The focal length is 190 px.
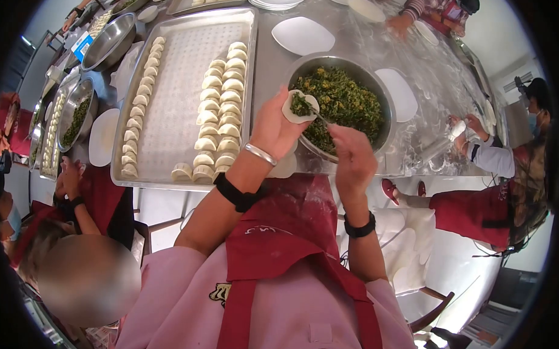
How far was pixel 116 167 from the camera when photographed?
1.203 ft

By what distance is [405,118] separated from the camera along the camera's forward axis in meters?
0.486

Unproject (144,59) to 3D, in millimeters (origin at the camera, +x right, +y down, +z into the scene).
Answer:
(-445, -376, 403)

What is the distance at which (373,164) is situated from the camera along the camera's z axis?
0.852 ft

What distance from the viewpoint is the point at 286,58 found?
46.7cm

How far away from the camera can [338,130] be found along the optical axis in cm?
26.4

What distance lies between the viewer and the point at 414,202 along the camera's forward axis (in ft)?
3.108

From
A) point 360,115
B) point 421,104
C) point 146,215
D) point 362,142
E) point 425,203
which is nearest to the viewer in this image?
point 362,142

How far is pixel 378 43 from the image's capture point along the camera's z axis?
522mm

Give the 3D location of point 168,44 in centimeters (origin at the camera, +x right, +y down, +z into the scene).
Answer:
(-37.9, -44.0, 43.4)

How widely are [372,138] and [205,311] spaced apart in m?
0.471

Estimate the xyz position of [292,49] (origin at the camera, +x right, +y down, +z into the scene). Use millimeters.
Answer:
(40, -356, 442)

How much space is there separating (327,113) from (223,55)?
34.6 cm

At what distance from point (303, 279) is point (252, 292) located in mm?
70

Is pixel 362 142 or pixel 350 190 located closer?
pixel 362 142

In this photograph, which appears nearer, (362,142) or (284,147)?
(362,142)

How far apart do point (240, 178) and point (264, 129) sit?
7.9 centimetres

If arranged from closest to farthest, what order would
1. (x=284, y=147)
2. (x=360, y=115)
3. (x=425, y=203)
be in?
(x=284, y=147), (x=360, y=115), (x=425, y=203)

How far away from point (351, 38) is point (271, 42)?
0.302 m

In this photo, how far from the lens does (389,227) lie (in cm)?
57.7

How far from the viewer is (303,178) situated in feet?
1.728

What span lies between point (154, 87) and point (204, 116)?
23.4cm
